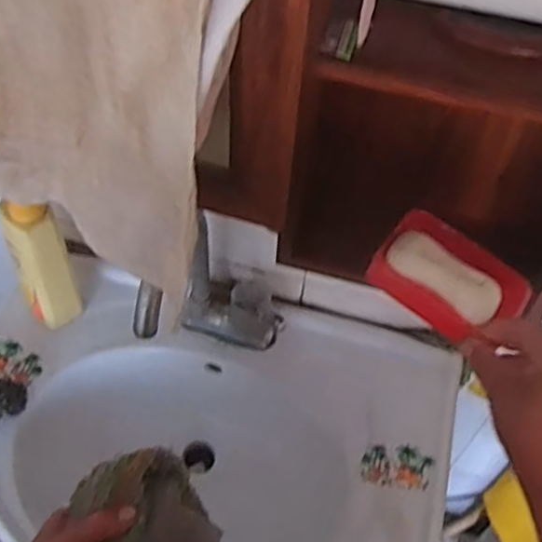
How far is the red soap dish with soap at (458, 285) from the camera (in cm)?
52.6
